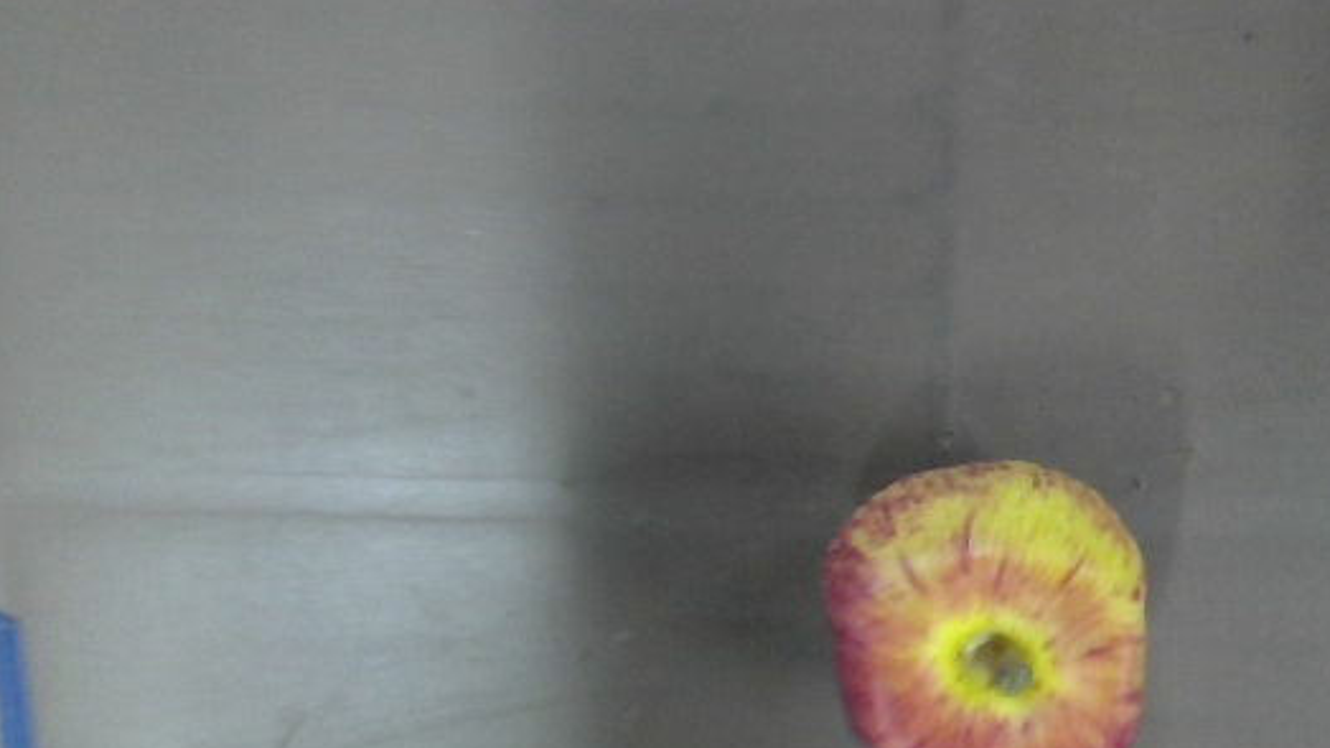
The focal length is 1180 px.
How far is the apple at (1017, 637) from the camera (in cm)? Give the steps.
Physical size ≈ 6.8 cm
Edges: (835, 637), (1143, 637)
Size in the image = 1143 - 835 = 308 px
Depth = focal length × physical size / size in the image = 1180 × 6.8 / 308 = 26.1 cm
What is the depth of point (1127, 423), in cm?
30.4
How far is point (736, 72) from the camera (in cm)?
29.2
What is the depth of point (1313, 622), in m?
0.311
